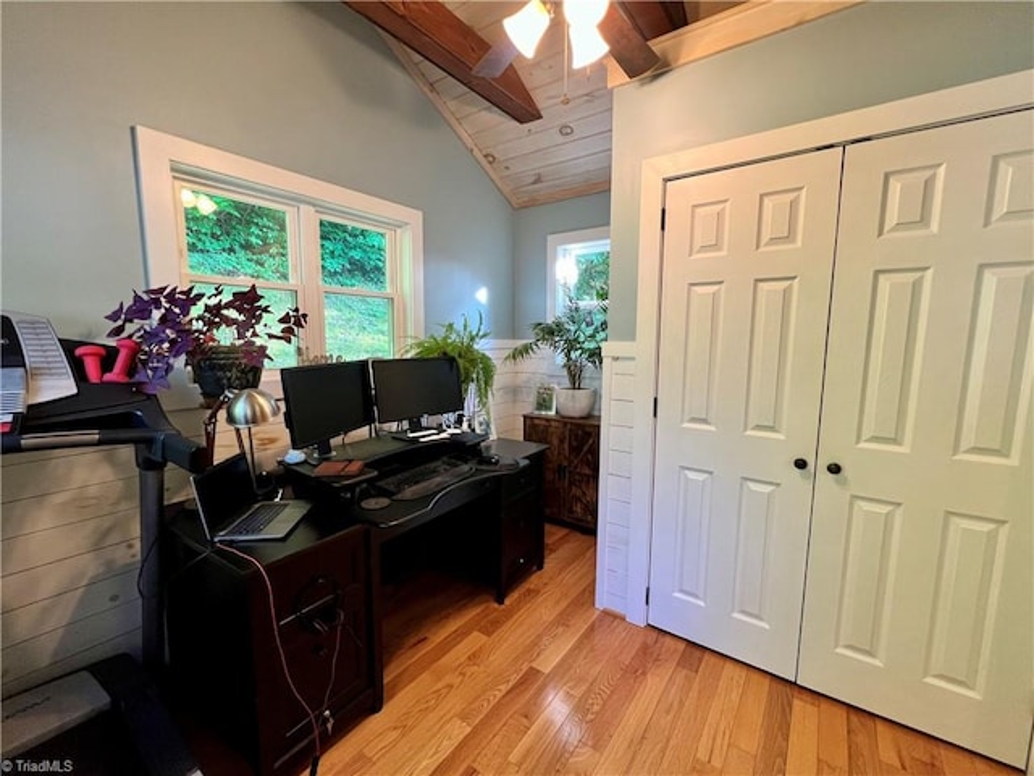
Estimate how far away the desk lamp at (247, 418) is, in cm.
138.3
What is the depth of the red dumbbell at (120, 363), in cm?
138.7
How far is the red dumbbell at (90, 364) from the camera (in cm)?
135.7
